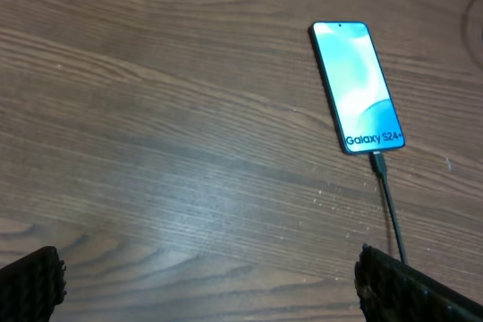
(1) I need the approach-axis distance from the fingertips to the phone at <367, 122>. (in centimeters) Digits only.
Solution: 22
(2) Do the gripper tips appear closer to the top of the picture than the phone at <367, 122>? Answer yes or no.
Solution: no
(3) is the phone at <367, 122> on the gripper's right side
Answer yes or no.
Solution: yes
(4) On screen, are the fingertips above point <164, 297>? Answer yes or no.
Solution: yes
